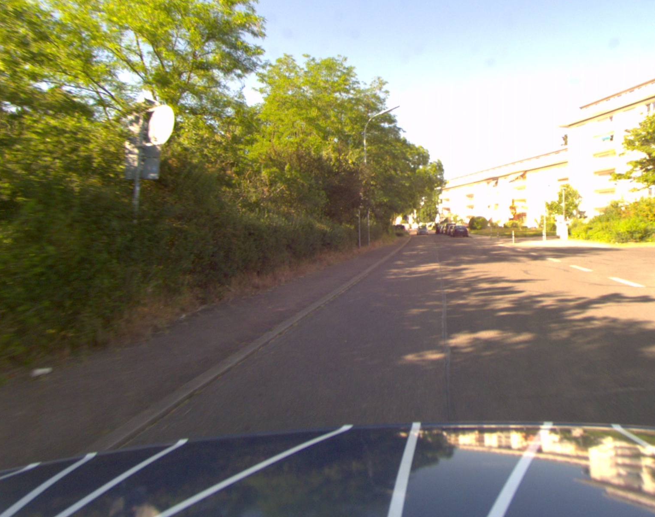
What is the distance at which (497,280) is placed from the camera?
876 cm

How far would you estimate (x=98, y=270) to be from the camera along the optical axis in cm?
576

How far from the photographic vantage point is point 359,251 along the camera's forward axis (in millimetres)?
20882

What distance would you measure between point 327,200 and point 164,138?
39.2 feet

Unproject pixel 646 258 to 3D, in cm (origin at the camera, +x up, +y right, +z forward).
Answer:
(-8, 997, 1029)

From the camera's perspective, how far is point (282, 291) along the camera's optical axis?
10291 mm

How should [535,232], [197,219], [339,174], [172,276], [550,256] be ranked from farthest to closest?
1. [535,232]
2. [339,174]
3. [550,256]
4. [197,219]
5. [172,276]

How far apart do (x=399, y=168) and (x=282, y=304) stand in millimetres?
22043

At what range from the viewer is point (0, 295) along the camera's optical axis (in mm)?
4885

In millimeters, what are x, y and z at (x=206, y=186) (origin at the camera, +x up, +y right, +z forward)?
(1467, -2246, 8391)

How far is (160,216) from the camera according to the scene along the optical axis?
733 cm

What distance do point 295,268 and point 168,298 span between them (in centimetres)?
548

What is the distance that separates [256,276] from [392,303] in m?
3.67

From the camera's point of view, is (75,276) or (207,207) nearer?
(75,276)

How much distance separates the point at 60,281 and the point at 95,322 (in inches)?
27.3

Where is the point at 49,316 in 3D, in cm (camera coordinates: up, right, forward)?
(-63, -308, 546)

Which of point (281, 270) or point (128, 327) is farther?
point (281, 270)

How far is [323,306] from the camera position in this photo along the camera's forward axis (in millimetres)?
8461

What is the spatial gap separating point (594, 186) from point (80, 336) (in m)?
64.0

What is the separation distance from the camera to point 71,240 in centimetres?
564

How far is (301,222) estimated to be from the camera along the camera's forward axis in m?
13.7

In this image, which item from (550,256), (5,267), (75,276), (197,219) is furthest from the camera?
(550,256)

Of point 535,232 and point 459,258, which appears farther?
point 535,232
